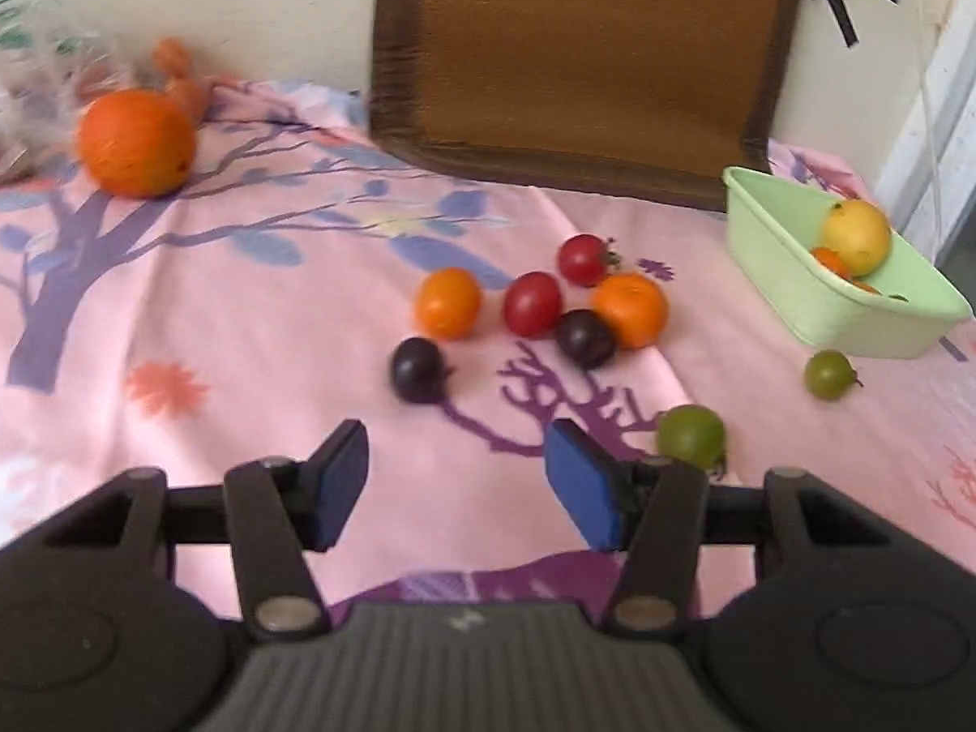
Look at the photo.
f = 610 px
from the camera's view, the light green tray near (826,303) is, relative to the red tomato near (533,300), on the right.
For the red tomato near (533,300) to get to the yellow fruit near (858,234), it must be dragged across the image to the right.
